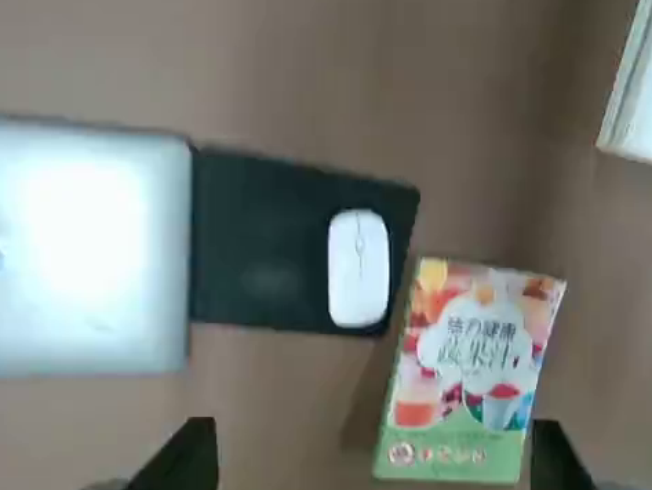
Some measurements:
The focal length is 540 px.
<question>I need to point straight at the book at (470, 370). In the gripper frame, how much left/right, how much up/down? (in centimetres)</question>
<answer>It's 7.0 cm to the right and 12.7 cm down.</answer>
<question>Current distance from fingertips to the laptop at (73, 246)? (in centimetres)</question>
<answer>37.5 cm.</answer>
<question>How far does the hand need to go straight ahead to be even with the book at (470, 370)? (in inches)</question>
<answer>16.0 in along the approach axis.</answer>
